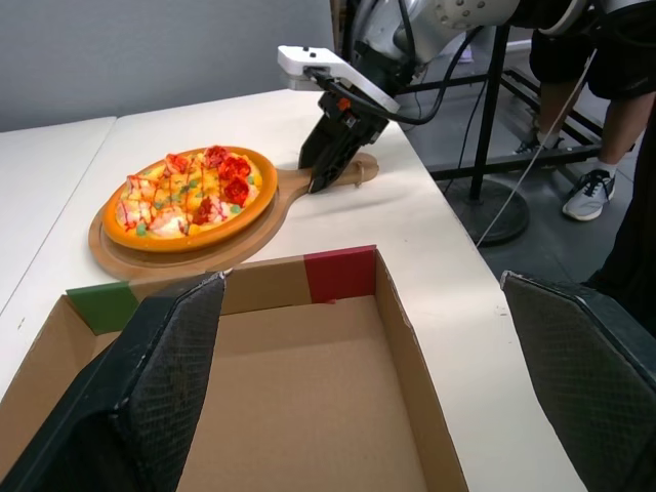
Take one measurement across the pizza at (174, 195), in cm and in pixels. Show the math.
Actual size ≈ 13.9 cm
Opposite edges: (115, 206), (261, 180)
Size in the image = √((261 − 115)² + (206 − 180)²) = 148 px
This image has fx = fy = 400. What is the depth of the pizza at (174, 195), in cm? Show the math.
Distance = focal length × actual size ÷ size in the image = 400 × 13.9 ÷ 148 = 37.6 cm
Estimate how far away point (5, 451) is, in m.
0.206
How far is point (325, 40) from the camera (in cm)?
59.9
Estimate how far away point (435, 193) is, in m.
0.393
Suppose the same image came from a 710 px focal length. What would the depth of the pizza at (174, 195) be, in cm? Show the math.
Distance = focal length × actual size ÷ size in the image = 710 × 13.9 ÷ 148 = 66.7 cm
